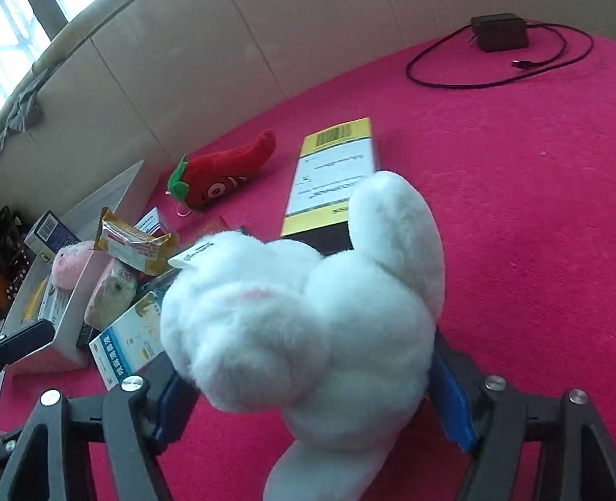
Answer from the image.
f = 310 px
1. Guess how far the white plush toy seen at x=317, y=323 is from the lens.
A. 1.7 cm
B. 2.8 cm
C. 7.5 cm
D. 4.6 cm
C
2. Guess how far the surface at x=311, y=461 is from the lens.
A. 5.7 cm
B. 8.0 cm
B
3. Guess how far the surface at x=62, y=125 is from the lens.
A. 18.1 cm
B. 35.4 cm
B
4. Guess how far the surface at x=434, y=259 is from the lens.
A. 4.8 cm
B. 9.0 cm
B
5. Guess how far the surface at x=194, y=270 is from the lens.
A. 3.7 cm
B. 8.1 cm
B
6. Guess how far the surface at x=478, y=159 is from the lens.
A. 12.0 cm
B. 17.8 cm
B
